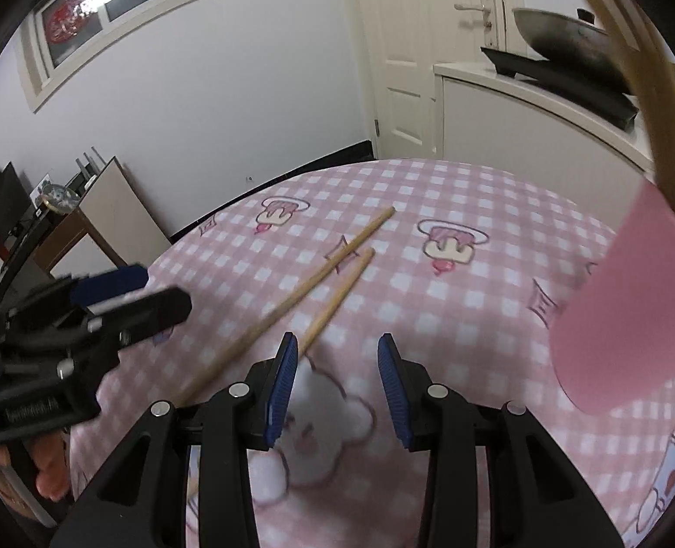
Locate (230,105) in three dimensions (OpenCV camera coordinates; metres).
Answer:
(-0.528, -0.832, 1.064)

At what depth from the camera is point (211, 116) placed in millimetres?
1057

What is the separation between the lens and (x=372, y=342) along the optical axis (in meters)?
0.14

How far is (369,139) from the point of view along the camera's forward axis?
1.54 metres

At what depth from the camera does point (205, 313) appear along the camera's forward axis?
0.18 m

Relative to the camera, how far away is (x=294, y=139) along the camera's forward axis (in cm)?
135.6

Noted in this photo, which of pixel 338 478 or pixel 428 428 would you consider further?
pixel 338 478

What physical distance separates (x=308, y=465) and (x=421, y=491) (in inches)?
2.22

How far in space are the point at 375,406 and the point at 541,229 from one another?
18.2 cm

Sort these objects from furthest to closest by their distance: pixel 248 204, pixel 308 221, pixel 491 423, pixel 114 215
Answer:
1. pixel 114 215
2. pixel 248 204
3. pixel 308 221
4. pixel 491 423

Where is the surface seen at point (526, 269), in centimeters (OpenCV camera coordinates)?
(12.9, -0.3, 15.0)

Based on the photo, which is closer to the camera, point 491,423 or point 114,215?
point 491,423

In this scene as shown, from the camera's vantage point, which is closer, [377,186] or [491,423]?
[491,423]

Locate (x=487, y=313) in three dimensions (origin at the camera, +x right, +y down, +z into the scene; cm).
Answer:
(8.8, 2.3, 14.0)

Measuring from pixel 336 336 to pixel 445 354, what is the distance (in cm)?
6.2

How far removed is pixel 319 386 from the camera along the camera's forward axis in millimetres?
134

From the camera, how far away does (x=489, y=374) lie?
11.8 cm

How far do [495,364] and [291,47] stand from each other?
4.864 feet

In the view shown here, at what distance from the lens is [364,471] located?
102 mm

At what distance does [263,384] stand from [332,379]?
2.30 inches

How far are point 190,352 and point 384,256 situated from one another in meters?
0.15

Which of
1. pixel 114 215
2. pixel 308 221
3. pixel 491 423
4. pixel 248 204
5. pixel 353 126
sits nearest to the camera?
pixel 491 423

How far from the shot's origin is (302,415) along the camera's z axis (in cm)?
12.6
